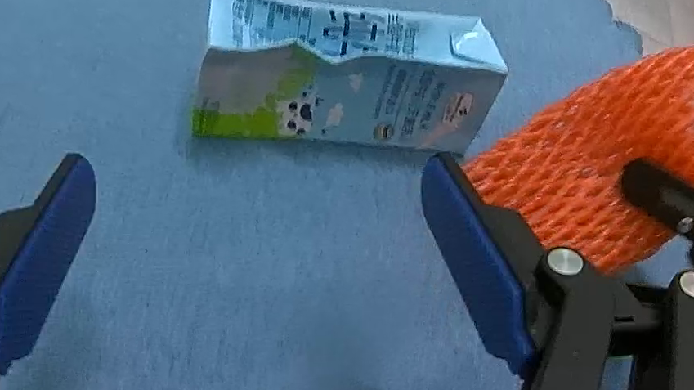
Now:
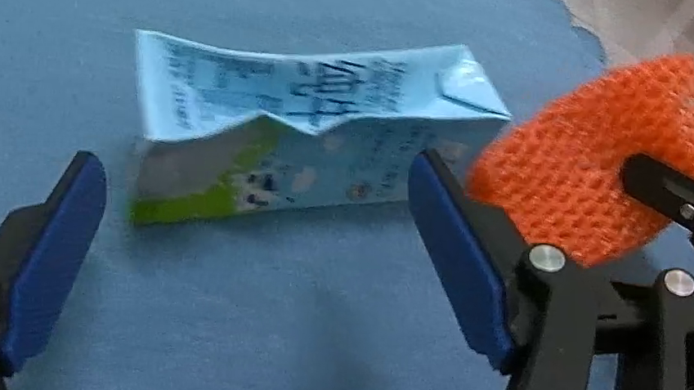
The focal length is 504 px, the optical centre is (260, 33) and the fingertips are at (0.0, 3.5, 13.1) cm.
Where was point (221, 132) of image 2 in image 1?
[262, 50]
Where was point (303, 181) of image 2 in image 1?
[335, 115]
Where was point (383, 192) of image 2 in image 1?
[405, 137]
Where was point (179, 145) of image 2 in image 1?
[230, 55]
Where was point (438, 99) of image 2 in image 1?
[449, 55]
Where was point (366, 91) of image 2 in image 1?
[385, 41]
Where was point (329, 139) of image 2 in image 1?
[353, 77]
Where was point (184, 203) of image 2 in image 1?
[237, 120]
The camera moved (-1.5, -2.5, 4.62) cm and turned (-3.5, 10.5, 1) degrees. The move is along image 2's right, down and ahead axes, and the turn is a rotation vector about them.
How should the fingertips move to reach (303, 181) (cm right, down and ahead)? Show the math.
In image 1: (335, 115)
Lens distortion: small
With the camera's turn undone = (335, 115) rotated by (3.5, -10.5, -1) degrees = (243, 82)
Parallax in y = 82 - 181 = -99 px
Pixels from centre = 82 - 33 = 49 px
Depth = (focal length * move down - pixels from centre * move ahead) / parallax = (504 * (-2.5) - 49 * 4.62) / (-99) = (-1260 - 226.38) / (-99) = -1486.38 / (-99) = 15.0 cm
Right of the camera ~ 1.3 cm
Down from the camera ~ 4.6 cm
From the fingertips = (right, down, depth) - fingertips = (1.3, 4.6, 15.0) - (0.0, 3.5, 13.1) = (1.3, 1.1, 1.9) cm
Between the fingers? no
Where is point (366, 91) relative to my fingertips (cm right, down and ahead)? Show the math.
In image 1: (385, 41)
Lens distortion: small
With the camera's turn undone = (385, 41) rotated by (3.5, -10.5, -1) degrees = (290, 9)
Parallax in y = 9 - 91 = -82 px
Pixels from centre = 9 - 33 = -24 px
Depth = (focal length * move down - pixels from centre * move ahead) / parallax = (504 * (-2.5) - (-24) * 4.62) / (-82) = (-1260 - (-110.88)) / (-82) = -1149.12 / (-82) = 14.0 cm
Right of the camera = (x - centre x) * depth / focal length = (366 - 260) * 14.0 / 504 = 2.9 cm
Down from the camera = (y - centre y) * depth / focal length = (91 - 33) * 14.0 / 504 = 1.6 cm
From the fingertips = (right, down, depth) - fingertips = (2.9, 1.6, 14.0) - (0.0, 3.5, 13.1) = (2.9, -1.9, 0.9) cm
Between the fingers? maybe
